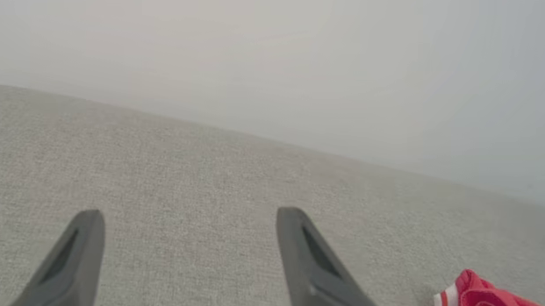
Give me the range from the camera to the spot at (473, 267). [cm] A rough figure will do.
37 centimetres
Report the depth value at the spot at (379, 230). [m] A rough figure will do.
0.37 metres
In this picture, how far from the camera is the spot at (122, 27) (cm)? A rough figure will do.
56 centimetres
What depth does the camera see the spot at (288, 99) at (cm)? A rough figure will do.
65 centimetres
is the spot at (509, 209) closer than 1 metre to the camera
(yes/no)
yes
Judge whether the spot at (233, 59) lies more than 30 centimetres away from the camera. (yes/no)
yes
